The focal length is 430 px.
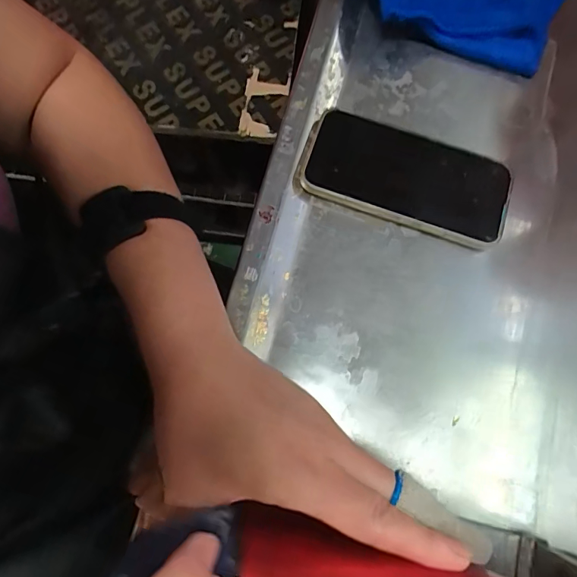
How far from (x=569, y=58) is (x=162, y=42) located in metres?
0.463

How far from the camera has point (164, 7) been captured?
55.7cm

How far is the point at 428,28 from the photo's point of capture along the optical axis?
35.3 cm

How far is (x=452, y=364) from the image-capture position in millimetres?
307

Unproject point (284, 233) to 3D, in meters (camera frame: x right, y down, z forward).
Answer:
(-0.003, -0.041, 0.321)

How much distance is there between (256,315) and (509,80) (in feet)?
0.977

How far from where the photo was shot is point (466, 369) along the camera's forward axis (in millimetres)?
306

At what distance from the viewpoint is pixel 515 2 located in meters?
0.374

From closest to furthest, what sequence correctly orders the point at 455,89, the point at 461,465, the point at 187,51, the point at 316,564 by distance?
the point at 316,564
the point at 461,465
the point at 455,89
the point at 187,51

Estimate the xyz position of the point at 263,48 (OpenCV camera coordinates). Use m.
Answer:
(-0.031, -0.300, 0.535)

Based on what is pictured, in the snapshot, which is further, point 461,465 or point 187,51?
point 187,51

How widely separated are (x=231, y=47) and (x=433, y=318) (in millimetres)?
439

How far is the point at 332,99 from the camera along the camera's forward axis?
0.351m

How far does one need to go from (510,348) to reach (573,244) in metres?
0.113

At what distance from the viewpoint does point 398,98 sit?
35.6 centimetres

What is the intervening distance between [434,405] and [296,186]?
19.0cm

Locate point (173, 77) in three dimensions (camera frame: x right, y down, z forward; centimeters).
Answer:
(-14.4, -26.4, 53.6)

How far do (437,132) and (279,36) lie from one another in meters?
0.296

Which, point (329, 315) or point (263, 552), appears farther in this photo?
point (329, 315)

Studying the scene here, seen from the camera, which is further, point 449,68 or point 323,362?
point 449,68

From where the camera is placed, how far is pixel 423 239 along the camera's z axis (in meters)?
0.329

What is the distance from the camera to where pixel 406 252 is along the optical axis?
32.5 centimetres

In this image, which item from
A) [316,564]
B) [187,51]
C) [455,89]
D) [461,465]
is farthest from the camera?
[187,51]
